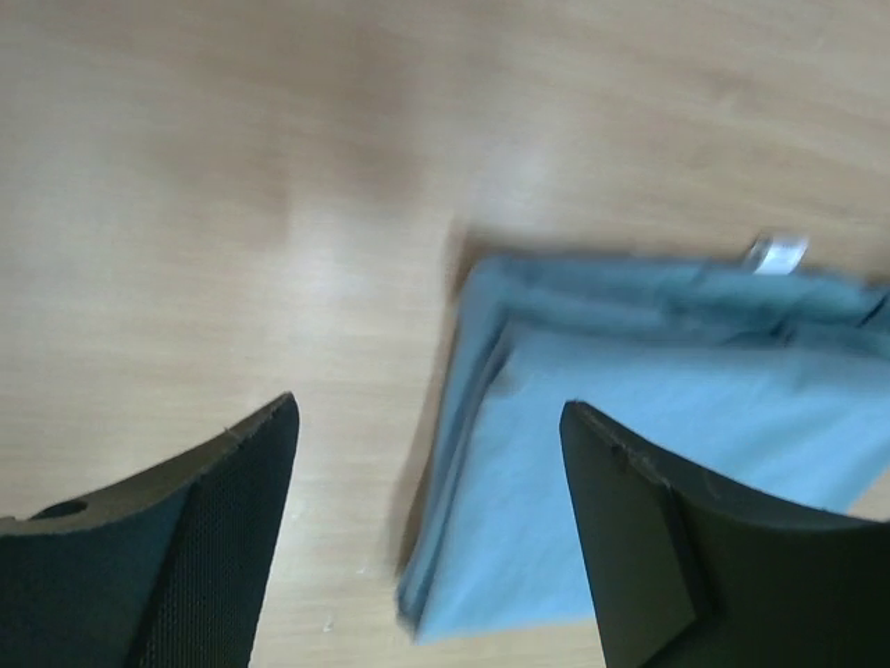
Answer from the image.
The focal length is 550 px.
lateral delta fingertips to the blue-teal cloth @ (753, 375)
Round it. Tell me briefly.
Relative to the jaws, the side-to-side position of the blue-teal cloth @ (753, 375) is 0.13 m right.
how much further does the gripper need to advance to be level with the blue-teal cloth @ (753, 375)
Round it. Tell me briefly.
The approach-axis offset between the TCP and the blue-teal cloth @ (753, 375) is 0.05 m.
